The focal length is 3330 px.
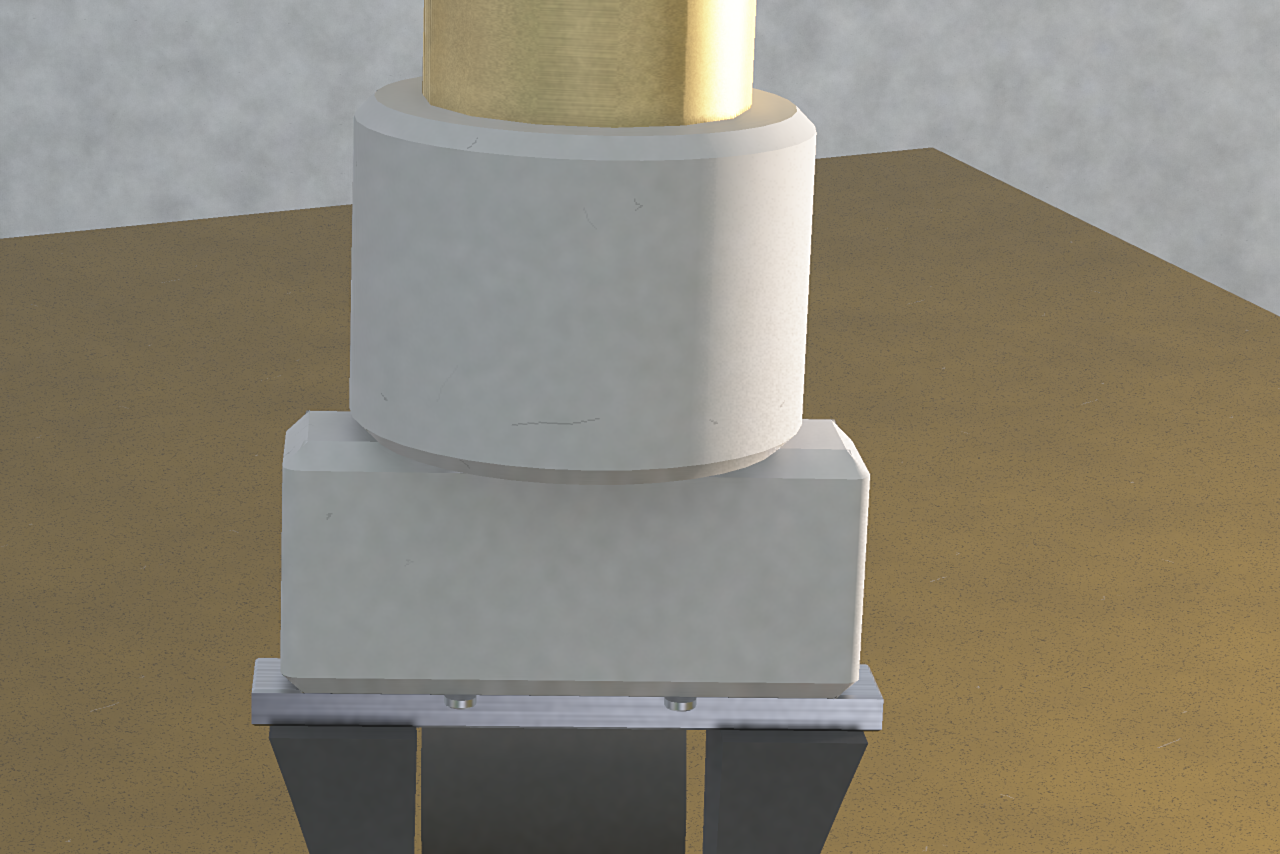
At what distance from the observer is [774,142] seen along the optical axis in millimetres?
482

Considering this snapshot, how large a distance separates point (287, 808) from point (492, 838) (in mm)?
311

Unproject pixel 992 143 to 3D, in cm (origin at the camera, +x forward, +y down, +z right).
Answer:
(395.6, -33.7, 41.9)

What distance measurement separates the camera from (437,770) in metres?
0.869

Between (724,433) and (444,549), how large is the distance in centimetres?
4.9

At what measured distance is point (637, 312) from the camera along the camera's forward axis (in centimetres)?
47.4

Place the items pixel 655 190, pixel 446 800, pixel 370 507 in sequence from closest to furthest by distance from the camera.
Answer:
pixel 655 190, pixel 370 507, pixel 446 800

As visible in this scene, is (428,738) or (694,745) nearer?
(428,738)

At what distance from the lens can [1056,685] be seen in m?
1.284

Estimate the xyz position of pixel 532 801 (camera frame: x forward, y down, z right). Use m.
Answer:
(0.871, 0.098, -0.028)

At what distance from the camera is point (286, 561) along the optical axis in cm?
50.3

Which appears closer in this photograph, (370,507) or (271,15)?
(370,507)

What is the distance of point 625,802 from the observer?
34.30 inches

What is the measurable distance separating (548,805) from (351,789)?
36.1 cm

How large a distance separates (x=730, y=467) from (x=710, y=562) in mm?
22

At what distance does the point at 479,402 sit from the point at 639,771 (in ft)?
1.322

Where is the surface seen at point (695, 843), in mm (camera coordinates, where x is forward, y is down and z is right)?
(1150, 144, 19)

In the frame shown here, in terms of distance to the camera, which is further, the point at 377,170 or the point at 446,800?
the point at 446,800

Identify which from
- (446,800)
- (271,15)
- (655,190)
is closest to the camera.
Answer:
(655,190)

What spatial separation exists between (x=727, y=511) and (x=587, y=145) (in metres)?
0.067

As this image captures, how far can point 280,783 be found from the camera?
1.191 meters

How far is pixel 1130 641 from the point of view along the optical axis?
4.352 ft

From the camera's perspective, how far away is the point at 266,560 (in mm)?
1397
